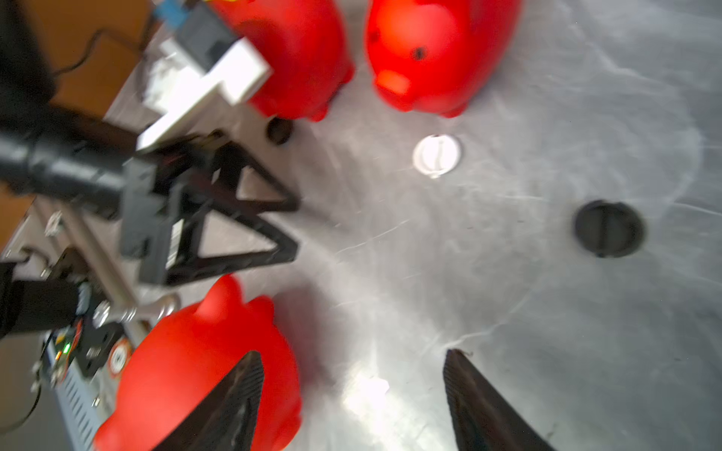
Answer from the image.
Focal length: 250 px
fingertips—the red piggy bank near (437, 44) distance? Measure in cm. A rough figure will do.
17 cm
